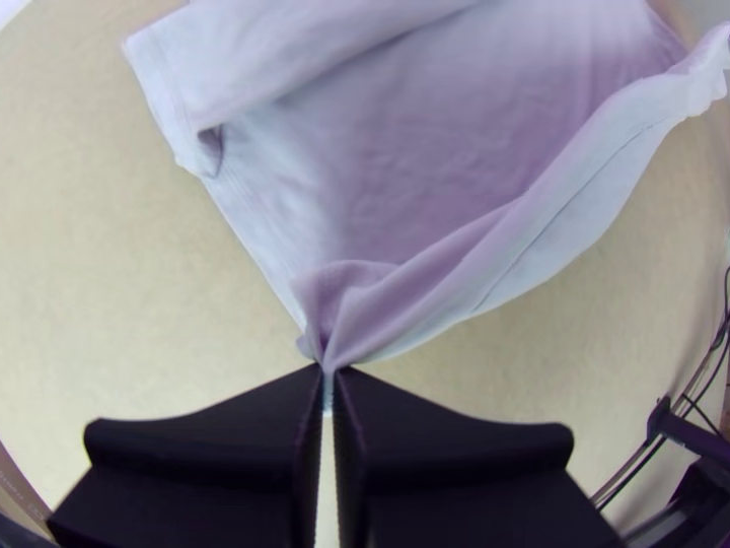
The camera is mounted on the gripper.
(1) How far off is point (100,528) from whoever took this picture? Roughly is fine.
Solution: 2 cm.
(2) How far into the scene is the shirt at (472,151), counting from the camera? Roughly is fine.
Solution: 21 cm.
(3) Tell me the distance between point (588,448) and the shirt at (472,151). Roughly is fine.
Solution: 29 cm.
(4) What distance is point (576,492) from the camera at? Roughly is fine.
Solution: 4 cm.
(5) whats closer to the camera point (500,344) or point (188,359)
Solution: Point (188,359).
